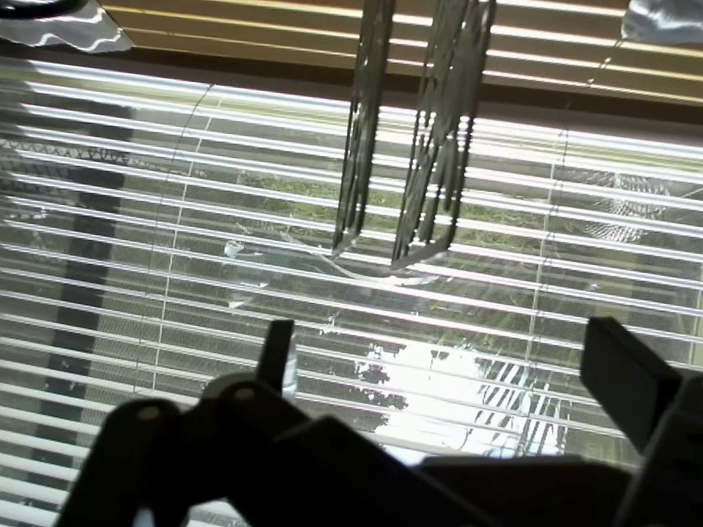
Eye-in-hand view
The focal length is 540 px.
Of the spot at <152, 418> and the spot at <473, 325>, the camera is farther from the spot at <473, 325>.
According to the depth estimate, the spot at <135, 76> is 474 millimeters from the camera.
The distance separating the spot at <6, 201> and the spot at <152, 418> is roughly 494 millimeters.
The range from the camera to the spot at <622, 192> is 448 millimeters.
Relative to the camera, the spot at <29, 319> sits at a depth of 496 millimeters.
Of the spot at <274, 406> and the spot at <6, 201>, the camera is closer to the spot at <274, 406>.
